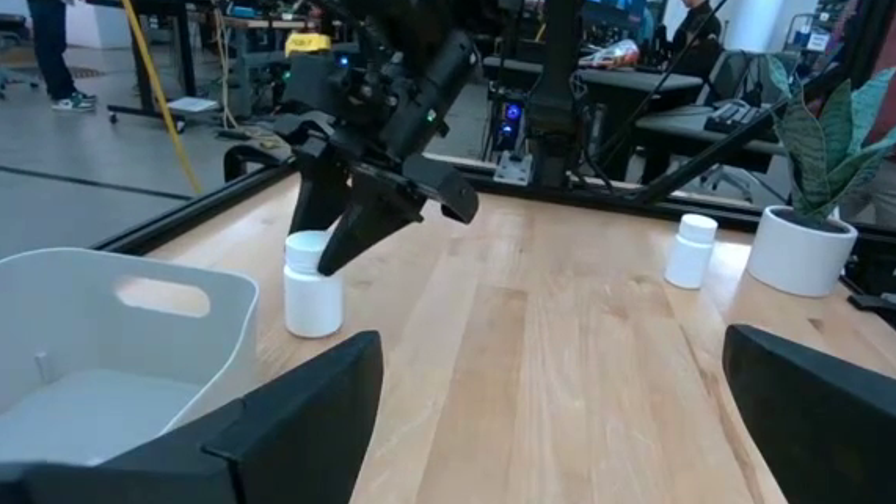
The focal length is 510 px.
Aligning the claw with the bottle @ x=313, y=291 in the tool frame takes 5.8 inches to the left and 3.7 inches down.
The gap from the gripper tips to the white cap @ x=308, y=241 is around 11.3 inches.
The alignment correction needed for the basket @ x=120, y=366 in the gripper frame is 10.1 inches to the left and 4.8 inches down.
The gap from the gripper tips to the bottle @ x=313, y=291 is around 11.6 inches.
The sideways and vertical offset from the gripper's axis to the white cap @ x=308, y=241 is 5.8 inches to the left and 2.2 inches down.
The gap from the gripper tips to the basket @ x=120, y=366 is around 13.2 inches.
